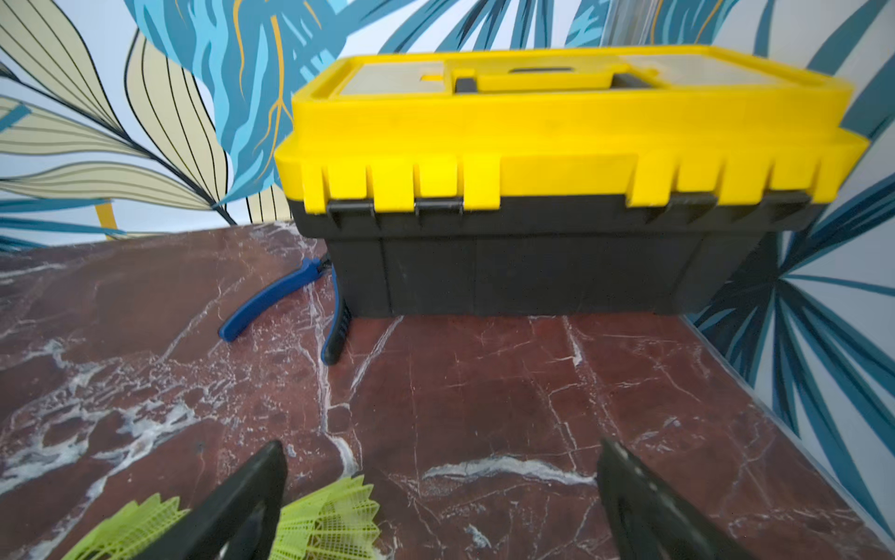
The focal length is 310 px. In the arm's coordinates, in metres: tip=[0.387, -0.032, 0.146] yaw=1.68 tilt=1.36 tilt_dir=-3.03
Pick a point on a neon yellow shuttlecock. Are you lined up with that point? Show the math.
Neon yellow shuttlecock: pixel (128, 531)
Going straight down, the gripper lands: below the picture
Gap right in the picture ≈ -0.163 m
Gap up in the picture ≈ 0.006 m
Picture right, in the arm's axes = (cos(yaw), sin(yaw)) = (cos(1.68), sin(1.68)) = (-0.109, 0.994)
Picture up, in the arm's axes = (-sin(yaw), cos(yaw)) = (-0.994, -0.109)
Move = gap right × picture right + gap up × picture up = -0.163 × (-0.109, 0.994) + 0.006 × (-0.994, -0.109) = (0.012, -0.163) m
Target = tip + move = (0.387, -0.032) + (0.012, -0.163) = (0.399, -0.195) m
Length of the move = √(0.012² + (-0.163)²) = 0.163 m
Lined up (within 0.02 m)? 0.163 ≥ 0.02, so no
